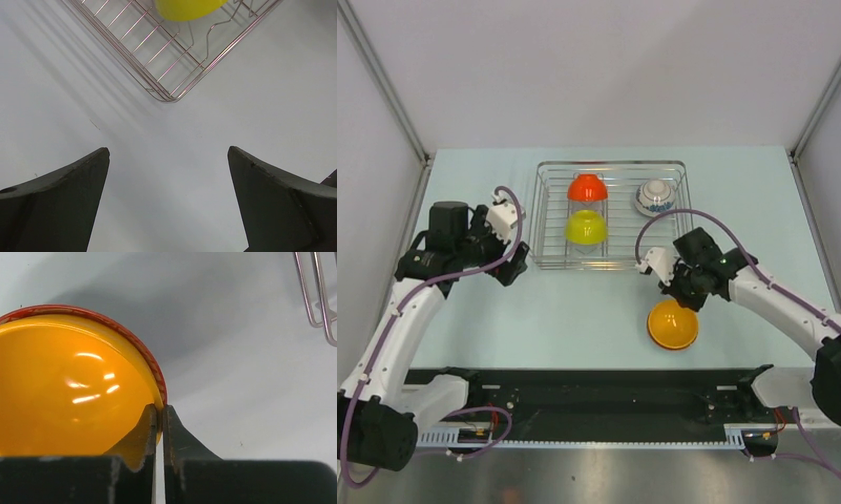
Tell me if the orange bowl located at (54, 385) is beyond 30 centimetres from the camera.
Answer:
no
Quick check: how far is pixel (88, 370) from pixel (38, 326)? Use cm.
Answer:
The distance is about 5.7 centimetres.
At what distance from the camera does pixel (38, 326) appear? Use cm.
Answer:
I'd say 12.2 centimetres.
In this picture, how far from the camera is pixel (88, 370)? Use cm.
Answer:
Pixel (88, 370) sits about 17.5 centimetres away.
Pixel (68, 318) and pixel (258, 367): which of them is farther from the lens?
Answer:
Pixel (258, 367) is further.
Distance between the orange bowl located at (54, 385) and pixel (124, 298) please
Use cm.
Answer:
Somewhere around 7.6 centimetres.
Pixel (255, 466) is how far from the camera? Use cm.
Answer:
About 3.4 centimetres.
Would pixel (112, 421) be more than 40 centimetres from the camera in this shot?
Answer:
no
